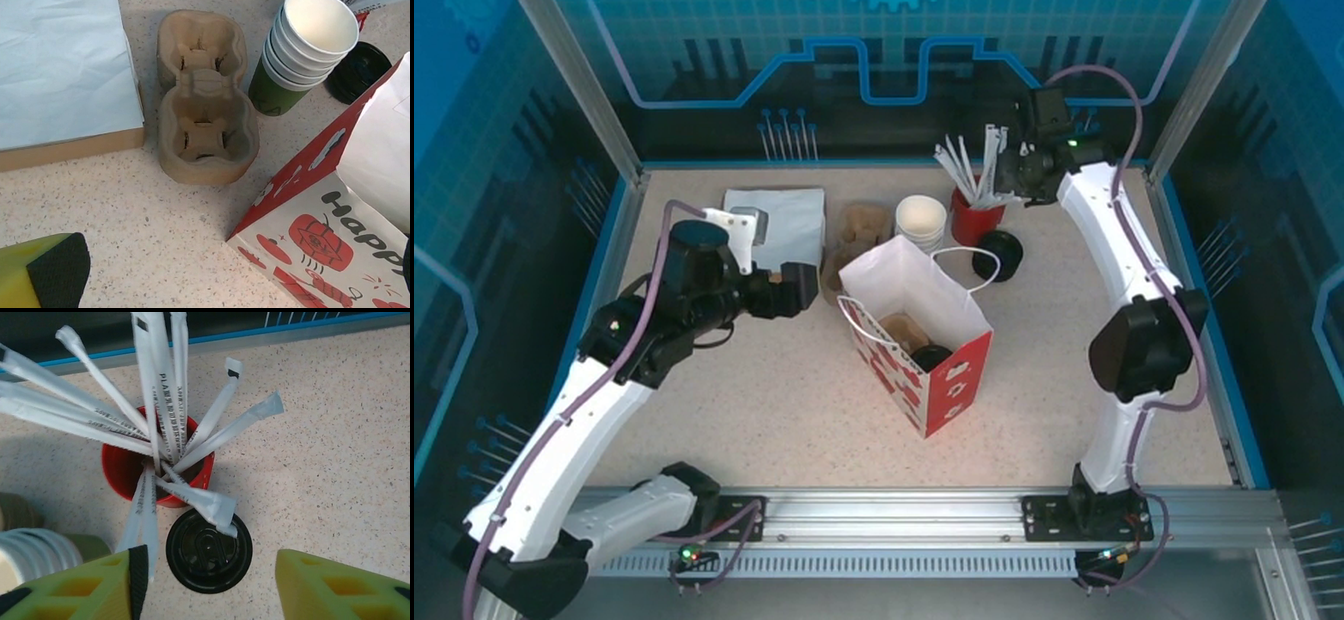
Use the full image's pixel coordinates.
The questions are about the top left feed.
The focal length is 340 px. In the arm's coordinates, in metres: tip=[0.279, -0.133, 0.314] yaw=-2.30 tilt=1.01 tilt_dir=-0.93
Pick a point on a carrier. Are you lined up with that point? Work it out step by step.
Carrier: pixel (204, 108)
Spot straight below the gripper: (159, 297)
Error right in the picture ≈ 0.022 m
Error up in the picture ≈ 0.194 m
Picture right, in the arm's axes = (cos(yaw), sin(yaw)) = (cos(-2.30), sin(-2.30)) = (-0.666, -0.746)
Picture up, in the arm's axes = (-sin(yaw), cos(yaw)) = (0.746, -0.666)
Move = error right · picture right + error up · picture up = 0.022 · (-0.666, -0.746) + 0.194 · (0.746, -0.666) = (0.130, -0.146) m
Target = tip + move = (0.279, -0.133) + (0.130, -0.146) = (0.409, -0.279) m
Length of the move = √(0.130² + (-0.146)²) = 0.195 m
Lined up (within 0.02 m)? 0.195 ≥ 0.02, so no
